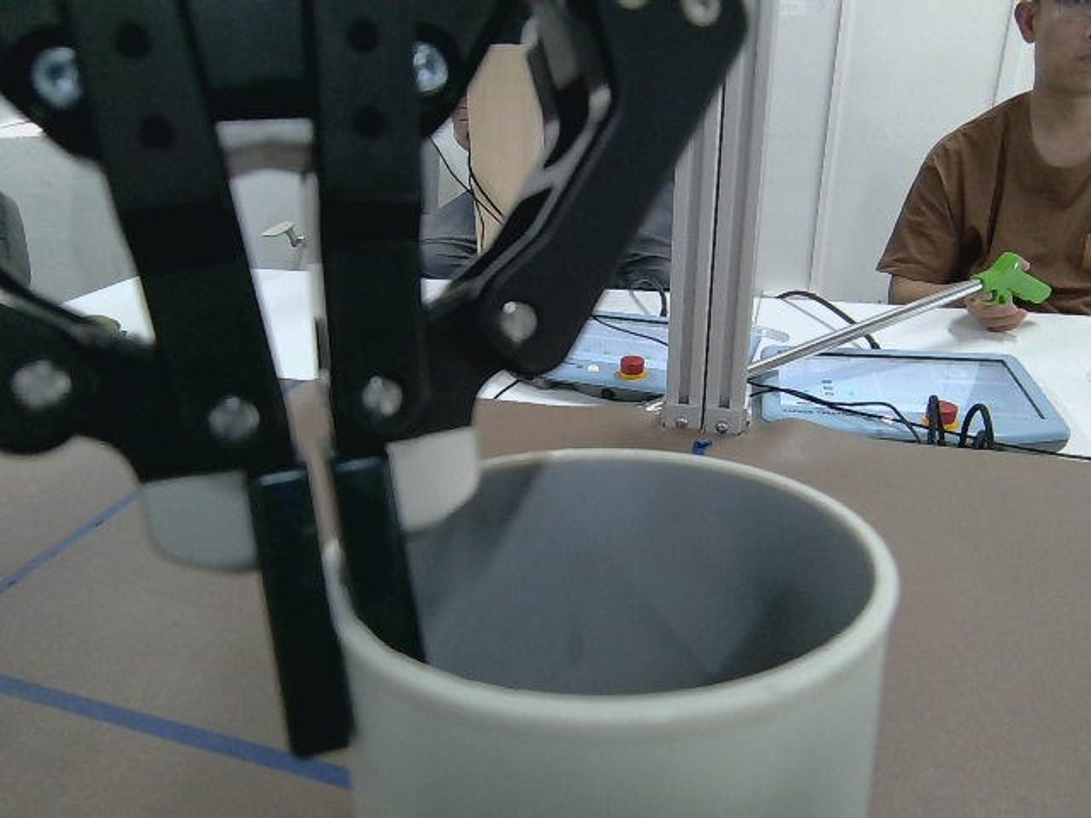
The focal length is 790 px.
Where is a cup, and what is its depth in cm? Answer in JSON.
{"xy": [653, 626], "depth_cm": 17.3}
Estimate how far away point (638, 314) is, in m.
1.23
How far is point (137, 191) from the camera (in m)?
0.10
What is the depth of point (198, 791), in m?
0.35
